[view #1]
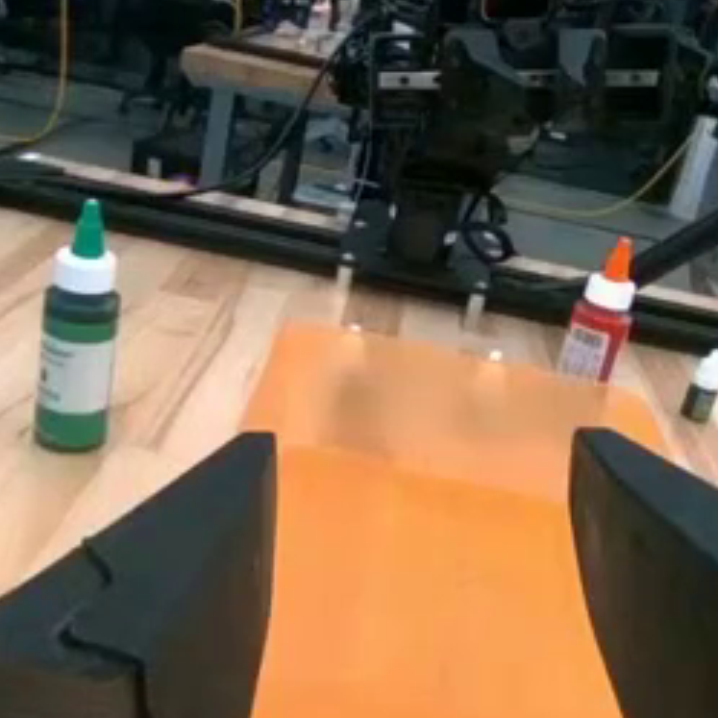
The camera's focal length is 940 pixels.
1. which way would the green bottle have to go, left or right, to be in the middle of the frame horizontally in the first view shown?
Right
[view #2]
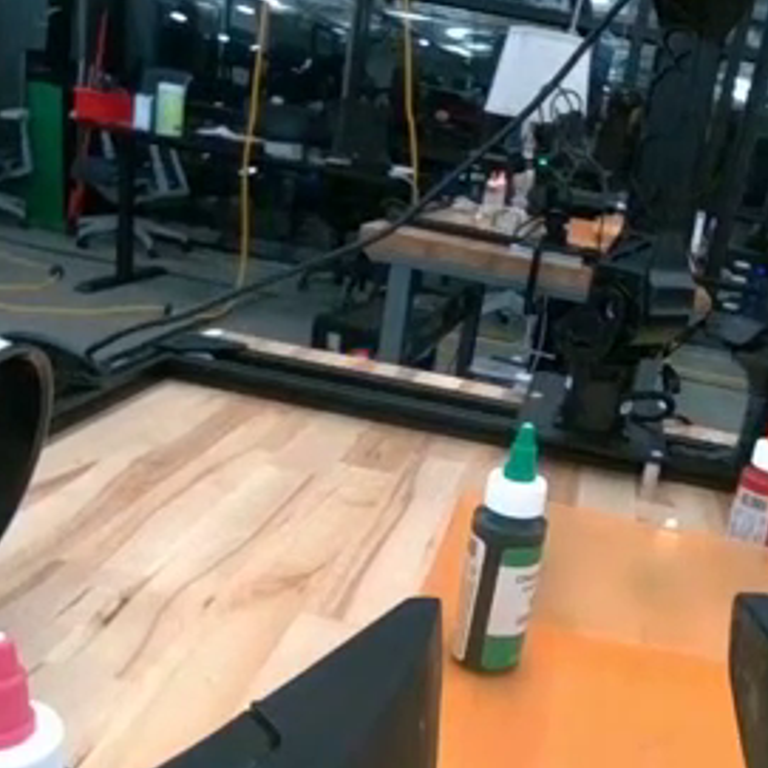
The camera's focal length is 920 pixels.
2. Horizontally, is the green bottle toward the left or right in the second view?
Right
